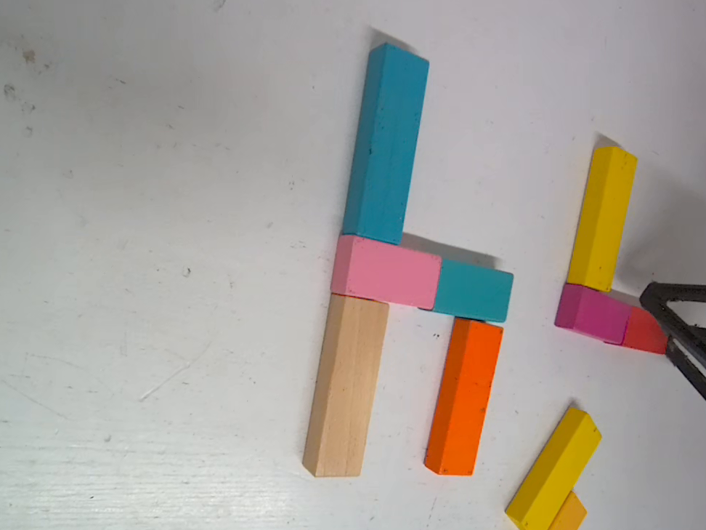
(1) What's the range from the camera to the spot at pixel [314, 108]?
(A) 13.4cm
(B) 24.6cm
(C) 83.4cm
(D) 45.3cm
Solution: B
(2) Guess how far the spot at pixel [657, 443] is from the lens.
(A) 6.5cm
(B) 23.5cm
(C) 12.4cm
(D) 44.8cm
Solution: D
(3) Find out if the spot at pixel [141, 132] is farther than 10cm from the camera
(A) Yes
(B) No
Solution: A
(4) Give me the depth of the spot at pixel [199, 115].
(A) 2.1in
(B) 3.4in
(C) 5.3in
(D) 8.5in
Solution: D
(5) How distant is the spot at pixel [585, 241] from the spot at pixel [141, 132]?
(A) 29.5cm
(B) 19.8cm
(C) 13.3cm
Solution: A
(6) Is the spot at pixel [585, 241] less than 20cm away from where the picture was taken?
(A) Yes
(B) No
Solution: B
